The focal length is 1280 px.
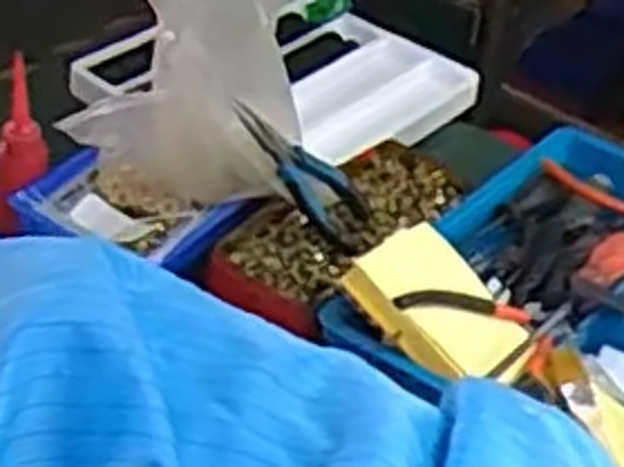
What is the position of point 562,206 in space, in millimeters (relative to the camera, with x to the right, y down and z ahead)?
(213, -23, 1114)

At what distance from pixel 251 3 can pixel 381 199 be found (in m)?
0.26

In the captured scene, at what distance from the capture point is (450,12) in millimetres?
2471

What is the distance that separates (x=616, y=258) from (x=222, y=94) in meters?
0.34

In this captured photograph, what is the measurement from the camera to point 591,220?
1.09m

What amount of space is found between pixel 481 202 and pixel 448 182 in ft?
0.18

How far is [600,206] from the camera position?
1.11 m

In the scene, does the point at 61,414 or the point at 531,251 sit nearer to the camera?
the point at 61,414

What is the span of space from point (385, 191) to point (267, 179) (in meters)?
0.13

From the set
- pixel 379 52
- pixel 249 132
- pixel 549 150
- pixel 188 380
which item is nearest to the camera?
pixel 188 380

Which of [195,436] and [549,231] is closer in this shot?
[195,436]

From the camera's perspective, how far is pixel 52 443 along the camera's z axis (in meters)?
0.25

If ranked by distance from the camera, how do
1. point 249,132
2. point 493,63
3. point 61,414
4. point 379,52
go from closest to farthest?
point 61,414 < point 249,132 < point 379,52 < point 493,63

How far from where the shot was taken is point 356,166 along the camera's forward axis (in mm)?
1134

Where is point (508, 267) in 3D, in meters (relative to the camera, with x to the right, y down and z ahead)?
(0.160, 0.027, 1.064)

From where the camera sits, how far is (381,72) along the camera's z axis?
130.2 centimetres

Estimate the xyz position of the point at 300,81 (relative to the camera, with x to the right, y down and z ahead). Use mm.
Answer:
(-11, -154, 1294)

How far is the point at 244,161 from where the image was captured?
3.405 feet

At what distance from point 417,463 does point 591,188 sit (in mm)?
885

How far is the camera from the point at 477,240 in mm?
1065

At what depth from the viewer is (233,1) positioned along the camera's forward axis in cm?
94.6

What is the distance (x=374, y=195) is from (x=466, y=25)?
1356 millimetres

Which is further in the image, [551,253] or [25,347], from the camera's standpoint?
[551,253]
